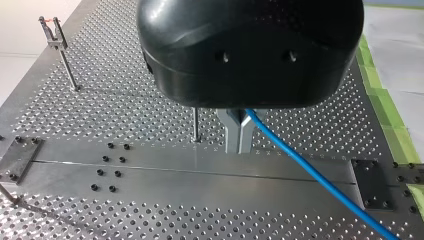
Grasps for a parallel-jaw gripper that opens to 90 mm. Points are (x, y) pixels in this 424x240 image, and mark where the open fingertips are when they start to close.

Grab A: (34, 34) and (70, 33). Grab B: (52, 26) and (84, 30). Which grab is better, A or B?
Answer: A

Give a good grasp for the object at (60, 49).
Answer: [[35, 31], [68, 35]]

